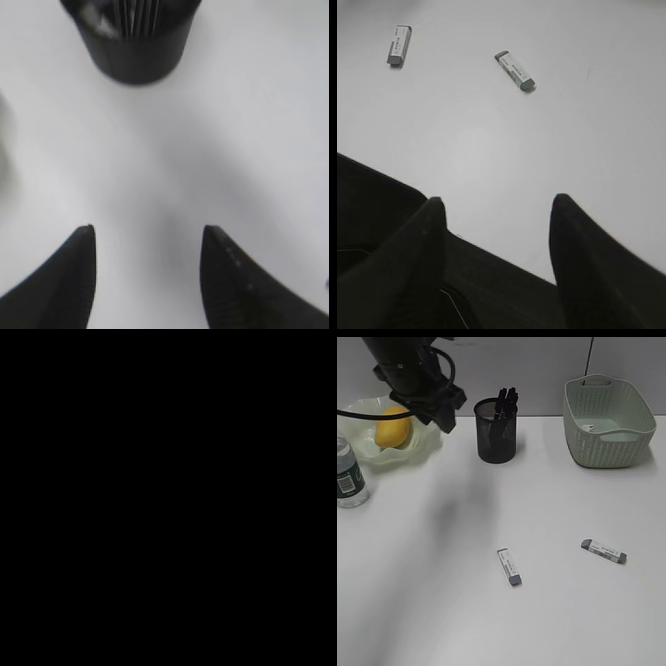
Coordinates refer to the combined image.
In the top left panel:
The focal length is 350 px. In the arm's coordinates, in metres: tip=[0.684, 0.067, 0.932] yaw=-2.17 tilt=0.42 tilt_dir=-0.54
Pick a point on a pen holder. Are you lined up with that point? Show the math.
Pen holder: at (133, 38)
Where the gripper would land: (149, 209)
Offset right in the picture ~ -0.010 m
Offset up in the picture ~ 0.107 m
Picture right, in the arm's axes = (cos(yaw), sin(yaw)) = (cos(-2.17), sin(-2.17)) = (-0.564, -0.826)
Picture up, in the arm's axes = (-sin(yaw), cos(yaw)) = (0.826, -0.564)
Move = offset right * picture right + offset up * picture up = -0.010 * (-0.564, -0.826) + 0.107 * (0.826, -0.564) = (0.094, -0.052) m
Goal = tip + move = (0.684, 0.067) + (0.094, -0.052) = (0.778, 0.015) m
Length of the move = sqrt(0.094**2 + (-0.052)**2) = 0.107 m
Lined up (within 0.02 m)? 0.107 >= 0.02, so no
